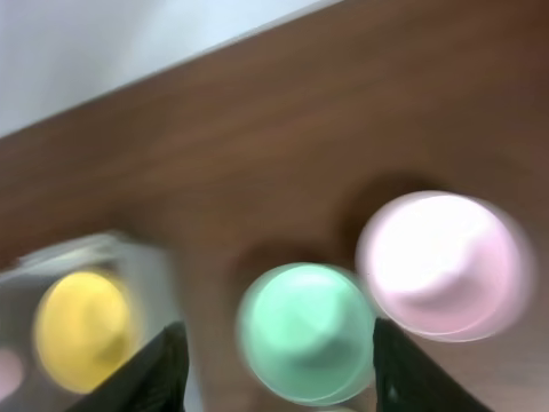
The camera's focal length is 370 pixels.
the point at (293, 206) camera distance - 15 inches
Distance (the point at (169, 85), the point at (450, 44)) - 12 inches
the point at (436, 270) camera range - 14 inches
